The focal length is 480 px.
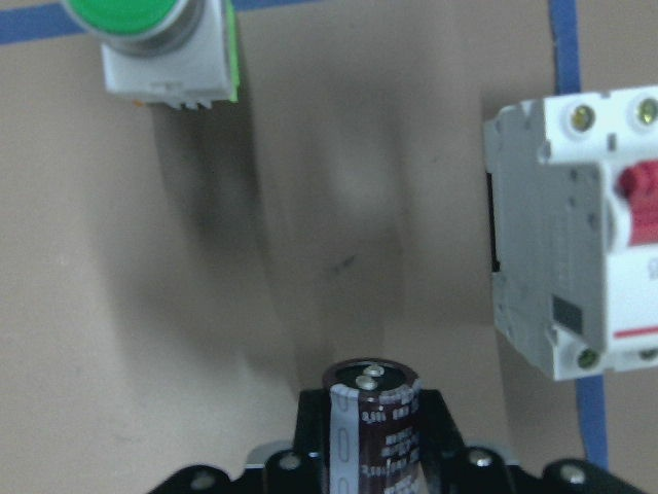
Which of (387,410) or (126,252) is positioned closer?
(387,410)

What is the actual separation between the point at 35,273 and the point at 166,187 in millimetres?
53

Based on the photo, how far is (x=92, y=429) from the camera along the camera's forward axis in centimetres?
17.0

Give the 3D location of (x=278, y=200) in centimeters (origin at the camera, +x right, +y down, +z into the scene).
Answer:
(-1.9, -1.6, 16.3)

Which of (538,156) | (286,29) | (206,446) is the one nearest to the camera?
(538,156)

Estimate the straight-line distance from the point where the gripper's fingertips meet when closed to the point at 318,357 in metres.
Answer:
0.03

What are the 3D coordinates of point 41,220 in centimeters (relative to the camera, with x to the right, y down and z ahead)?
(-9.7, -0.8, 15.8)

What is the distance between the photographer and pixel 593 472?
0.10 m

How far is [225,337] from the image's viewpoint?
0.17m

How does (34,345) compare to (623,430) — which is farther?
(623,430)

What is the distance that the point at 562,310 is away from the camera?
0.412ft

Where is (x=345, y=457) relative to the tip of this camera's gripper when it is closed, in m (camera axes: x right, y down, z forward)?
(-0.008, 0.003, -0.022)

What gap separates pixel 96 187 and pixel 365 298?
9.9 cm

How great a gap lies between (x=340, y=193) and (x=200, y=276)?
56mm

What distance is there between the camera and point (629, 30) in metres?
0.16

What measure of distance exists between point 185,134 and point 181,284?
0.167ft

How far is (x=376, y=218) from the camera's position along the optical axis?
0.548 ft

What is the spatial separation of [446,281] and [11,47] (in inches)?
6.41

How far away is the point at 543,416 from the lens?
0.18 m

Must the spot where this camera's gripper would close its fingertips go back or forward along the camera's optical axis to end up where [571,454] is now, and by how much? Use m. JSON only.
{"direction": "forward", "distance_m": 0.028}

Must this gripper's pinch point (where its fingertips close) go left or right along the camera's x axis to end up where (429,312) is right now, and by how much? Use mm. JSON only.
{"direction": "right", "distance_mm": 23}

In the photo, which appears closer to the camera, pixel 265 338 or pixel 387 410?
pixel 387 410

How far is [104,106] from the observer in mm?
154

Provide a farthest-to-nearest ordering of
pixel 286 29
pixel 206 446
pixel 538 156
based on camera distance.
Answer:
pixel 206 446, pixel 286 29, pixel 538 156

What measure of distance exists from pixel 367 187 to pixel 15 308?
0.13 m

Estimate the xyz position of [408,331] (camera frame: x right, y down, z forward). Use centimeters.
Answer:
(2.8, 3.1, 17.4)

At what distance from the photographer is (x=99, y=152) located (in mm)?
156
